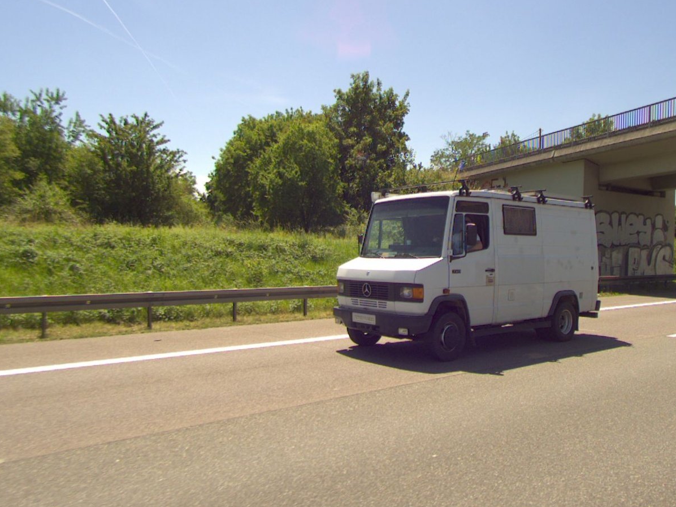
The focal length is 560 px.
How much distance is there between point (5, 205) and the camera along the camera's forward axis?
27.4 meters

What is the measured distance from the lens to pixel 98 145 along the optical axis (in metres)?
30.4

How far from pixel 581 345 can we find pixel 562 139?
22.1 m

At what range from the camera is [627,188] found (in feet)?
111

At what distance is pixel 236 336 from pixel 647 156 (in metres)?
23.5

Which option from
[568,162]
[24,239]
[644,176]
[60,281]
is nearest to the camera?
[60,281]

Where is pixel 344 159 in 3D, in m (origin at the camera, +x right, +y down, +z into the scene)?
(0.51, -6.40, 39.79)

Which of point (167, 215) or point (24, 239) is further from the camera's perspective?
point (167, 215)

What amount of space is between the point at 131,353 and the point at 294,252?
37.7ft

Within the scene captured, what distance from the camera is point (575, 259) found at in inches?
400

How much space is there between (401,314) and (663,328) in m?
6.64

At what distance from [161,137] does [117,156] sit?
8.26ft

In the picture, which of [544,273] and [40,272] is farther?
[40,272]

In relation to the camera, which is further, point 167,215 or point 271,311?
point 167,215

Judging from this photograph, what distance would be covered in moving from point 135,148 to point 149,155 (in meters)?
2.13

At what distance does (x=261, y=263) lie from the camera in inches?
701

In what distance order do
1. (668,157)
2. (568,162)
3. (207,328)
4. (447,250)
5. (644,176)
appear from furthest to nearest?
(644,176) → (568,162) → (668,157) → (207,328) → (447,250)

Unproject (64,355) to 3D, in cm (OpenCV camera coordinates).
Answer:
(-402, 146, 852)

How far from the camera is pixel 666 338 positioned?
990cm

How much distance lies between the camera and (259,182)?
3324cm

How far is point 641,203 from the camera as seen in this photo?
31.4 metres

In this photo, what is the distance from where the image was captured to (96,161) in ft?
105

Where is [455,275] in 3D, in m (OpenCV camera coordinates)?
(1.76, 0.32, 8.25)
